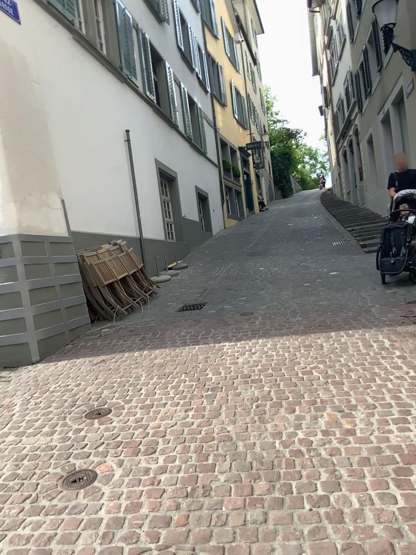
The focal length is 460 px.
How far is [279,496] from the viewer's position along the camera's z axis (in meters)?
2.17

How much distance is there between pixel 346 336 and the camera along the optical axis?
4.38 meters

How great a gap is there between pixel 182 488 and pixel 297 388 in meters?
1.31

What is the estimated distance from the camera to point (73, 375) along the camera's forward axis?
4.10 m

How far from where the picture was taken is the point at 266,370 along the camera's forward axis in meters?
3.73

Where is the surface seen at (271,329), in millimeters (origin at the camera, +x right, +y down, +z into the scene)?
(675, 614, 4883)

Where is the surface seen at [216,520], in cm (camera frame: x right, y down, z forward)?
(4, 111, 206)

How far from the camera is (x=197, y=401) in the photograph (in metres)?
3.30

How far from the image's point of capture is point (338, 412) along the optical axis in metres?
2.91

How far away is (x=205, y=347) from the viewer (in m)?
4.50

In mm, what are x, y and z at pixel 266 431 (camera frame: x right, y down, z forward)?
(357, 960, 2771)

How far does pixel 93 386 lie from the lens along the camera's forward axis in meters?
3.79

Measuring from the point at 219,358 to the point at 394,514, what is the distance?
228 cm

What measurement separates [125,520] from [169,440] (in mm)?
702

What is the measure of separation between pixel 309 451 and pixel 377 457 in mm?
344

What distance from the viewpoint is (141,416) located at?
10.4ft
